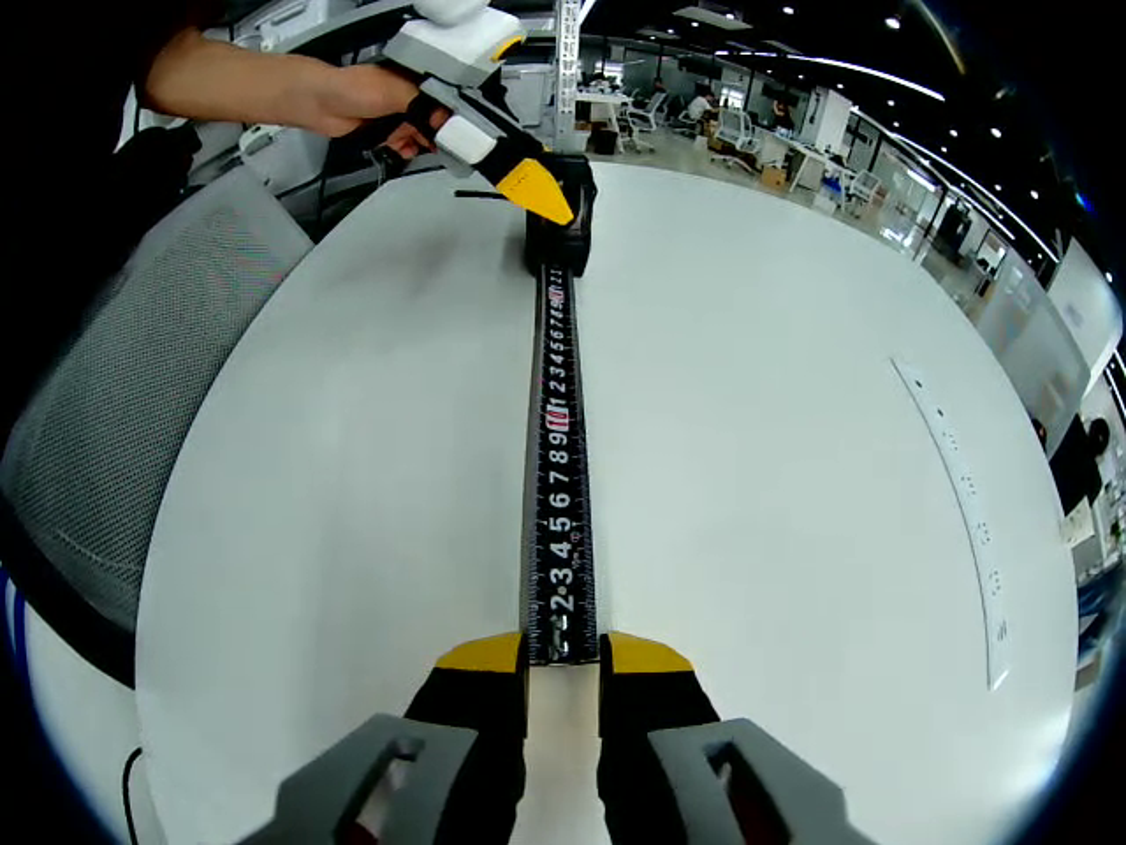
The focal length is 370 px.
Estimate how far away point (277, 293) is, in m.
0.252
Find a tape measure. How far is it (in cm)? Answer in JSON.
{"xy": [560, 624], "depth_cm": 11.3}
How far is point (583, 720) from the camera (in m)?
0.113
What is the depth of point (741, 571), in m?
0.143
